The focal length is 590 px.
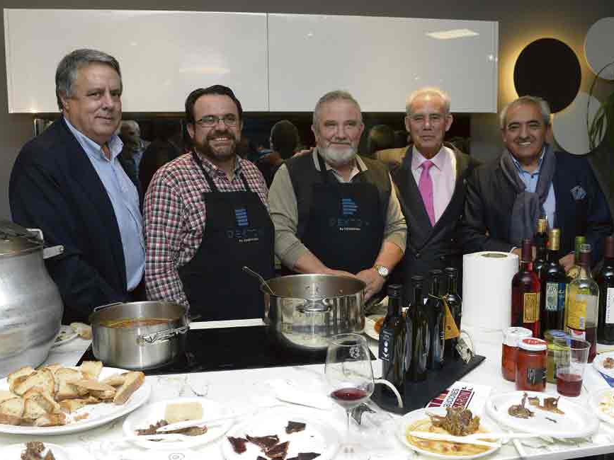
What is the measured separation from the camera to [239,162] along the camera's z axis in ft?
8.66

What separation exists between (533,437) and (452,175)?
2031mm

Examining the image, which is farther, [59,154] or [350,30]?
[350,30]

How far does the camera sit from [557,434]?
1.17m

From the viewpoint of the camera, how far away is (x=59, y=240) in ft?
6.71

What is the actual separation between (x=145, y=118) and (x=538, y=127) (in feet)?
7.21

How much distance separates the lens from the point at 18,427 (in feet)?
4.00

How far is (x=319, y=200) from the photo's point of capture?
266 centimetres

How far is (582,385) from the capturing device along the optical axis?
57.0 inches

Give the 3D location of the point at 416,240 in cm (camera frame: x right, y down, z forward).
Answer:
(54, 5, 290)

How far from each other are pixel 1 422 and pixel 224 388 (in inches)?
19.2

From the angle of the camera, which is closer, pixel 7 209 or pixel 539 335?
pixel 539 335

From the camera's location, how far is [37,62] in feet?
10.0

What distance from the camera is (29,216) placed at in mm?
2040

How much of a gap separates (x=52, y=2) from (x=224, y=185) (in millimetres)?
1894

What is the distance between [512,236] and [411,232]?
0.48m

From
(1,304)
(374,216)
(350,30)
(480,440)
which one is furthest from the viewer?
(350,30)

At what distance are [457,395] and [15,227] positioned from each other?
1175mm

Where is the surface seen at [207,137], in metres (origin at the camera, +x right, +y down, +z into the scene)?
(-0.42, -0.39, 2.51)

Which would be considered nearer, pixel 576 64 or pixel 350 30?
pixel 350 30

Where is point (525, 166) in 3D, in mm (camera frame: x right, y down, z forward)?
(1081, -313, 2897)

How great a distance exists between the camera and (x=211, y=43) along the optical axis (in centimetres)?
322

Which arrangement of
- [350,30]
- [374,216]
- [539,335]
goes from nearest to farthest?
[539,335] < [374,216] < [350,30]
